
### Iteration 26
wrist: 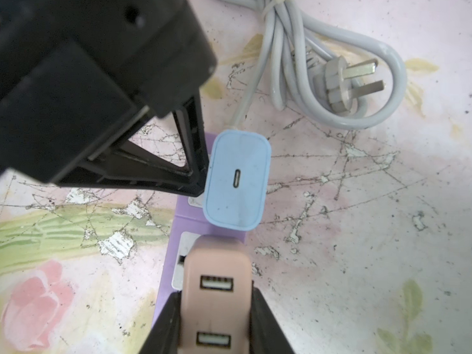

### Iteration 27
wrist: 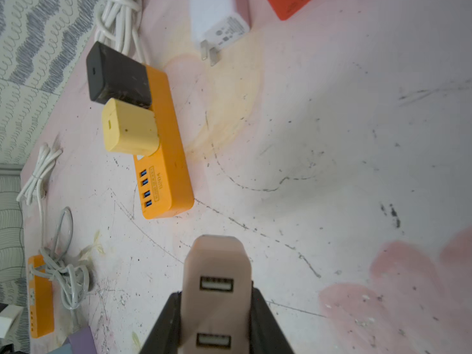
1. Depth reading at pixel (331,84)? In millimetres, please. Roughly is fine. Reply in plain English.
Around 160 millimeters.
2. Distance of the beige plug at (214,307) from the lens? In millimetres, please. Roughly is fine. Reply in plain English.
About 79 millimeters from the camera.
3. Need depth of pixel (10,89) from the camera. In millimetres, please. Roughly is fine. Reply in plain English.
Pixel (10,89) sits about 436 millimeters away.
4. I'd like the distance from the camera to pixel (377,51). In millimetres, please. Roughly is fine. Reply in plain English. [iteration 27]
It's roughly 146 millimeters from the lens.
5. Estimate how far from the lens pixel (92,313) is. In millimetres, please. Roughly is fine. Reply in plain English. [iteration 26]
Somewhere near 155 millimeters.
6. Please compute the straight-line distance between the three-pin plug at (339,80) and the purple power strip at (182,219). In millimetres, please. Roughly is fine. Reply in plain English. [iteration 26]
136 millimeters
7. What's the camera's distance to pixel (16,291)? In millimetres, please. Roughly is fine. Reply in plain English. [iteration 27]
I'd say 556 millimeters.
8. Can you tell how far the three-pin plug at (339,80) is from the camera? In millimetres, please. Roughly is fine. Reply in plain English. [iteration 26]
I'd estimate 155 millimeters.
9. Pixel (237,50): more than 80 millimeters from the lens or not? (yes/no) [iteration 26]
Yes
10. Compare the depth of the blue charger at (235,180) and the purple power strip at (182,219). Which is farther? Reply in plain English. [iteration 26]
The purple power strip is the more distant one.
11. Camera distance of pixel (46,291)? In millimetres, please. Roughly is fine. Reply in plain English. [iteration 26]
Depth: 155 millimeters.
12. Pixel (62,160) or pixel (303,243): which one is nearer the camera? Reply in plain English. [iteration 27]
It's pixel (303,243).
